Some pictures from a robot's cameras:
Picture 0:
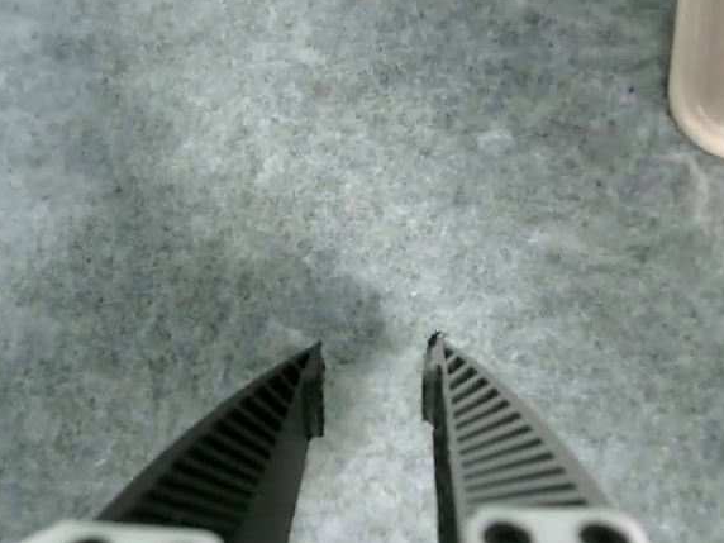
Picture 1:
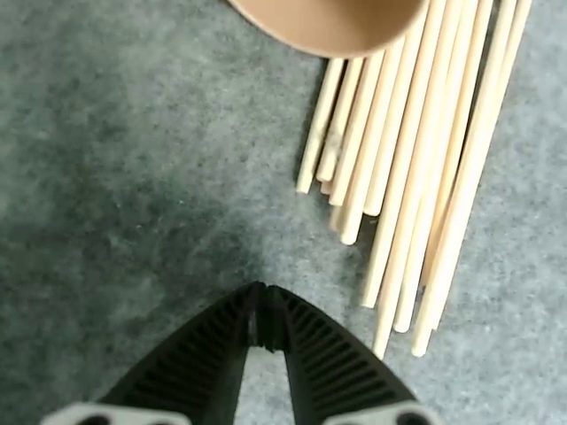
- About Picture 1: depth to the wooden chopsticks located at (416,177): 0.147m
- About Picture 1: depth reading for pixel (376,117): 0.145m
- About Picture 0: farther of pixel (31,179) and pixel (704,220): pixel (31,179)
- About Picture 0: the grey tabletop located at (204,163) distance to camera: 0.162m
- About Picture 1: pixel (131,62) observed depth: 0.135m
